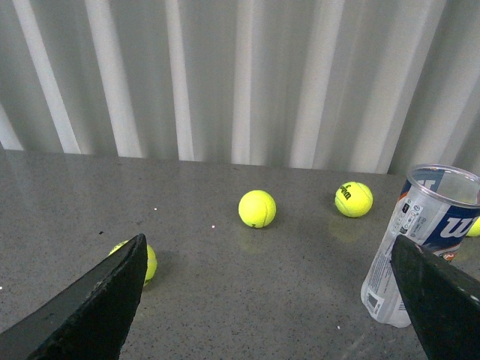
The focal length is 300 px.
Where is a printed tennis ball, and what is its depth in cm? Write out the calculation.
Location: (354, 198)
Edge pixels: (335, 199), (372, 199)
Size in the image = 372 - 335 = 37 px
True size ≈ 6.7 cm
Depth = focal length · true size / size in the image = 300 · 6.7 / 37 = 54.3 cm
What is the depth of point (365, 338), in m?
0.372
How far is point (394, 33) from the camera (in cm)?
59.1
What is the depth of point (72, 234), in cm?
50.9
